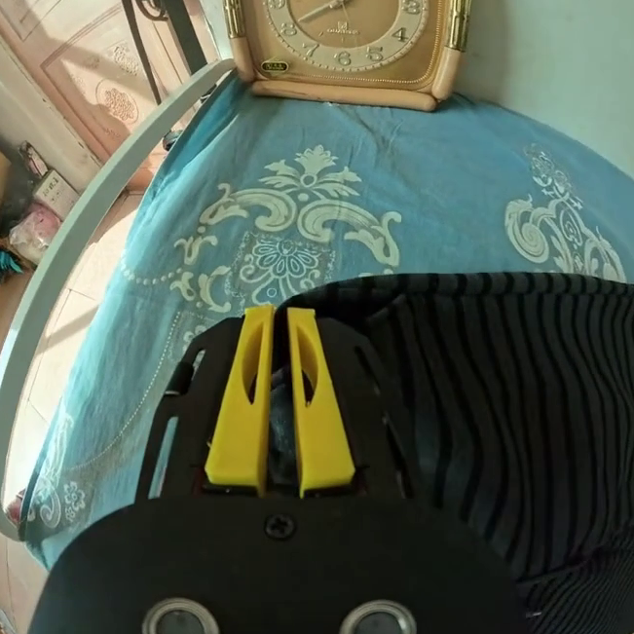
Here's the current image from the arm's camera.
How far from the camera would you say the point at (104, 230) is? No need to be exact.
Approximately 169 cm.
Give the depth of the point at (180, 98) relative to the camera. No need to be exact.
46 cm from the camera.
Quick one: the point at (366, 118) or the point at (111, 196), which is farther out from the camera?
The point at (366, 118) is deeper.
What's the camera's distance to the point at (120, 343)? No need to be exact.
The depth is 41 cm.
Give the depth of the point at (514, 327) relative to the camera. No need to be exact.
I'd estimate 36 cm.
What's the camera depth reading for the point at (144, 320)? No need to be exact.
42 cm from the camera.
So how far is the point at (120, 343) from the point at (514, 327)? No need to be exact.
Just about 65 cm.
